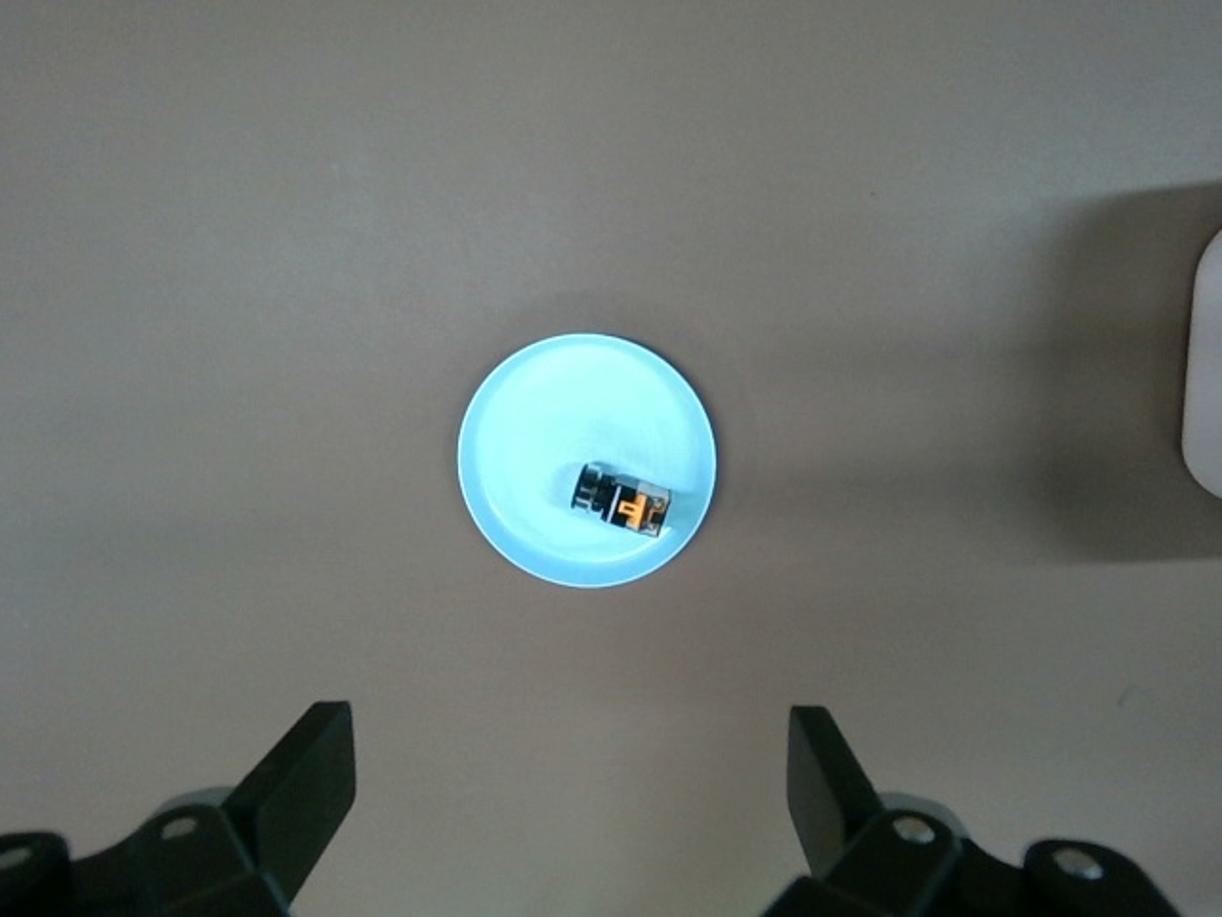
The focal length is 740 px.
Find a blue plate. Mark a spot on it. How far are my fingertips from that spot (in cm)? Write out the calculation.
Where the fingertips would meet: at (570, 746), depth ≈ 16.4 cm
Blue plate: at (575, 400), depth ≈ 53.4 cm
Forward = object depth − fingertip depth = 53.4 − 16.4 = 37.0 cm
Right of the fingertips ≈ -2.0 cm
Down from the fingertips ≈ -11.0 cm
Total distance = √(forward² + right² + down²) = √(37.0² + (-2.0)² + (-11.0)²) = 38.7 cm
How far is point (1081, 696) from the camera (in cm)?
55.8
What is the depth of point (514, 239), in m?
0.52
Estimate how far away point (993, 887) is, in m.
0.10
